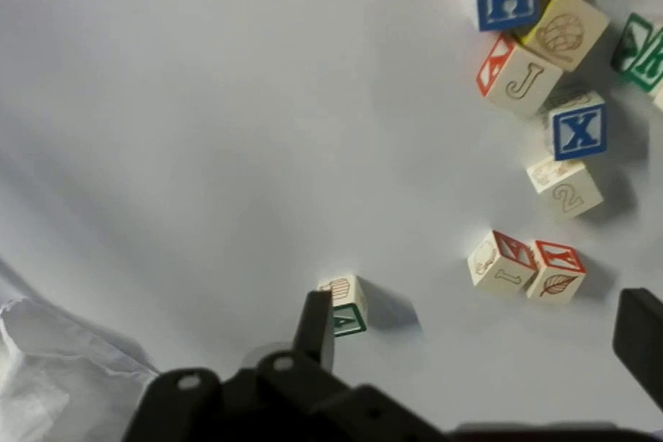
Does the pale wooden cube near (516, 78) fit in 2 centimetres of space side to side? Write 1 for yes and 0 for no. 0
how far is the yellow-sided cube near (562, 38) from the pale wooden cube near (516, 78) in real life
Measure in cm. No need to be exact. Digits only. 3
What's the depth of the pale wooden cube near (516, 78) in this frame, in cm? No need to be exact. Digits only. 27
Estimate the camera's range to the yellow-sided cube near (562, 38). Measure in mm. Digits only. 257
